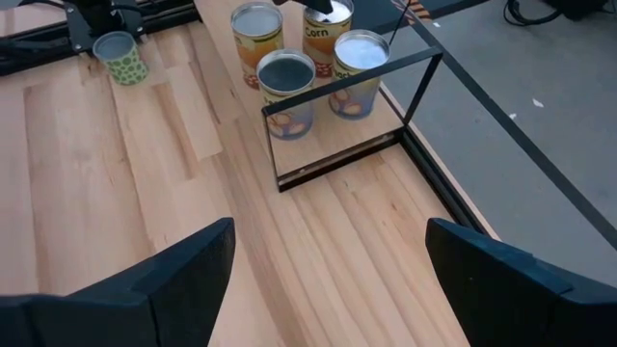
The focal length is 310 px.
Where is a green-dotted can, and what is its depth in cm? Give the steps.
Pixel: (114, 49)
Edge pixels: (106, 65), (137, 50)
Apparent span = √((137 − 106)² + (65 − 50)²) = 34 px
Actual span ≈ 5.4 cm
Distance from the camera = focal length × actual span ÷ apparent span = 310 × 5.4 ÷ 34 = 49.2 cm
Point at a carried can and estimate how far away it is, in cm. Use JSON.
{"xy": [361, 48], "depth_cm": 38.3}
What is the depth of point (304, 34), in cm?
42.8
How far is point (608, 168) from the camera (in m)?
1.439
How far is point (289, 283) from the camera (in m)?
0.392
